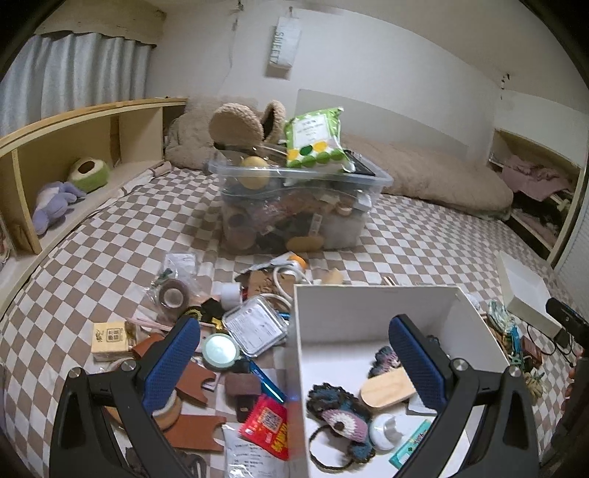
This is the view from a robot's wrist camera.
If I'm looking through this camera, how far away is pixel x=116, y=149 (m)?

~0.731 meters

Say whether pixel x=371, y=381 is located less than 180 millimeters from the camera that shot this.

nope

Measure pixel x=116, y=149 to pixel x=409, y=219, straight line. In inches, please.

~51.1 inches

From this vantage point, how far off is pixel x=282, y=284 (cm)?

~35.8 centimeters

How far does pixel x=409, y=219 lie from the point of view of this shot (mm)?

~749 millimeters

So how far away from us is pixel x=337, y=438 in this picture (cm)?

~19.5 centimeters

